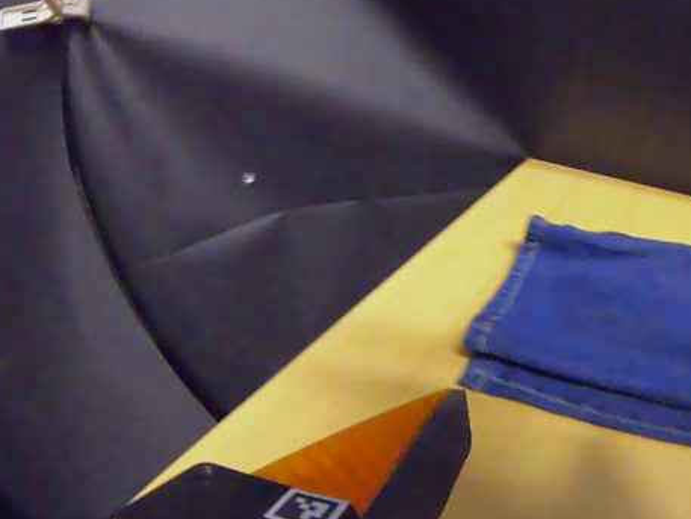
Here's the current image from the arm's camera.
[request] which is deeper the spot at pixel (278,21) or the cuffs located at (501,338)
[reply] the spot at pixel (278,21)
